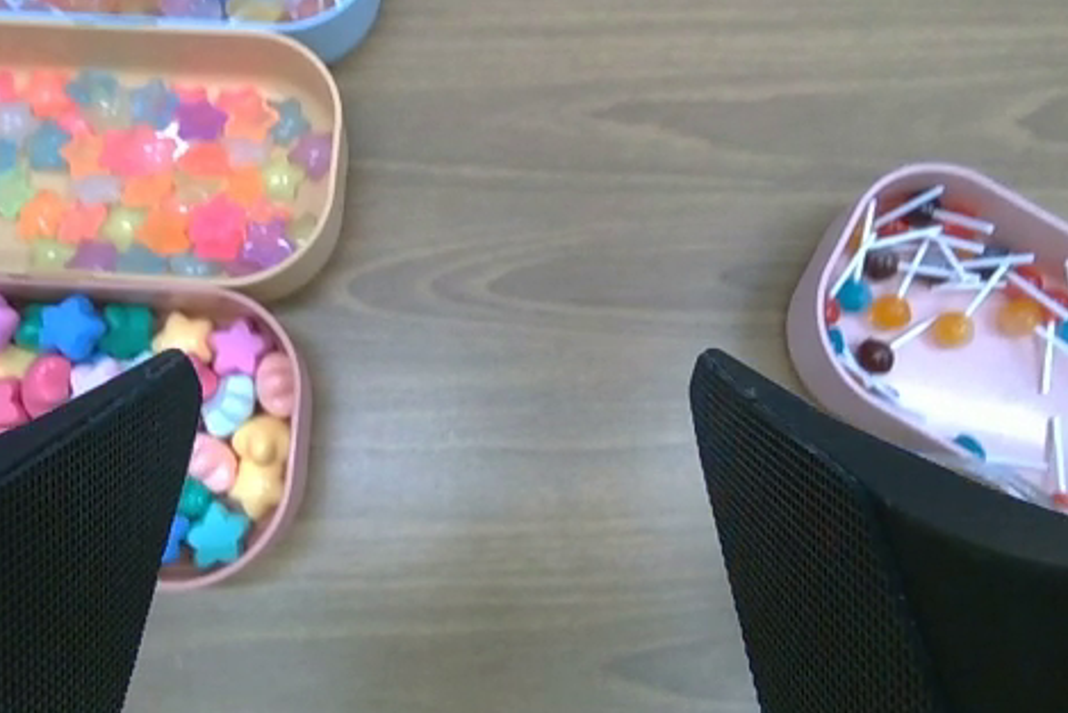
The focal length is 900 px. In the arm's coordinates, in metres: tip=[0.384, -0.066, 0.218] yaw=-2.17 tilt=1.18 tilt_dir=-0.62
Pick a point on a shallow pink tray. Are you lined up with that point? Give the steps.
Shallow pink tray: pixel (975, 390)
Where the gripper would land if it went straight down: (442, 468)
Offset right in the image ≈ 0.212 m
Offset up in the image ≈ 0.028 m
Image right, in the arm's axes = (cos(yaw), sin(yaw)) = (cos(-2.17), sin(-2.17)) = (-0.564, -0.826)
Image up, in the arm's axes = (-sin(yaw), cos(yaw)) = (0.826, -0.564)
Move = offset right · image right + offset up · image up = 0.212 · (-0.564, -0.826) + 0.028 · (0.826, -0.564) = (-0.096, -0.191) m
New position = tip + move = (0.384, -0.066) + (-0.096, -0.191) = (0.288, -0.257) m
Distance to move = √((-0.096)² + (-0.191)²) = 0.214 m
Lined up (within 0.02 m)? 0.214 ≥ 0.02, so no
